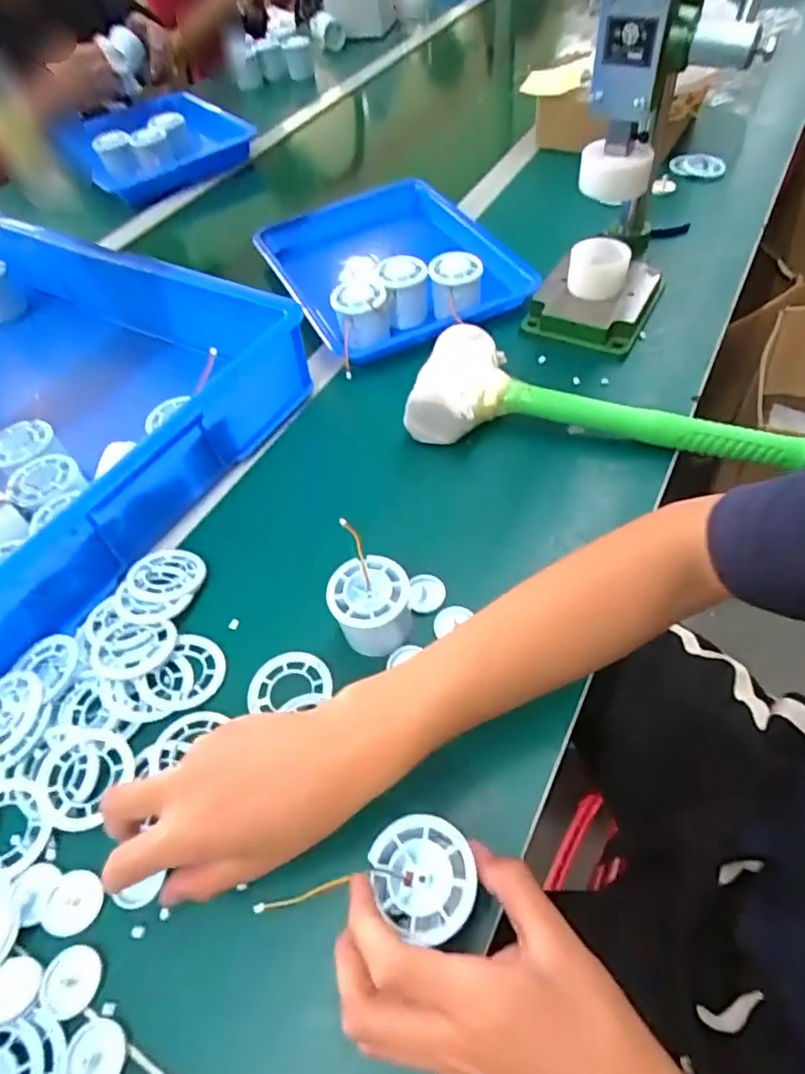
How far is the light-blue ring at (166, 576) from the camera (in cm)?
46.3
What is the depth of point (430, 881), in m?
0.291
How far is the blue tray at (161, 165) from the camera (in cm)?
98.1
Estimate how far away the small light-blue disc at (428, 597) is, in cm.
45.0
